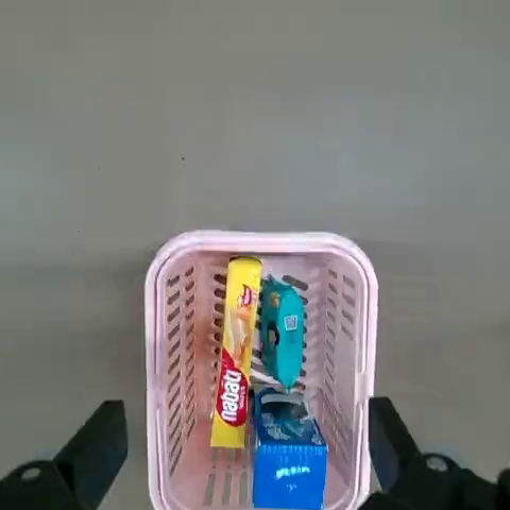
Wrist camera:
(1) sideways and vertical correction to aim the gripper at the blue packet at [289, 458]?
[A] 2 cm left, 13 cm up [B] 2 cm left, 13 cm down [C] 2 cm right, 13 cm down [D] 2 cm right, 13 cm up
Solution: C
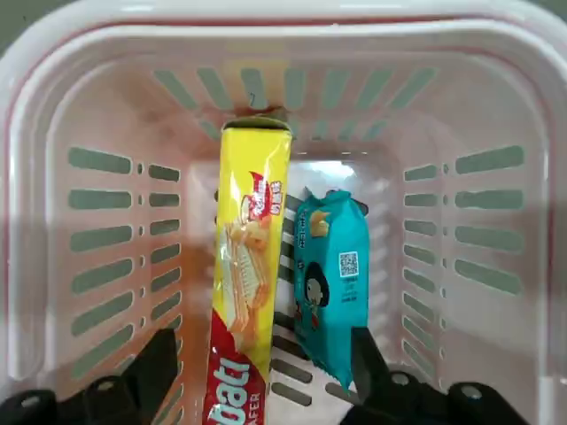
(2) sideways and vertical correction to aim the gripper at the long yellow-orange snack at [252, 258]?
[A] 1 cm left, 3 cm down [B] 1 cm left, 3 cm up
Solution: B
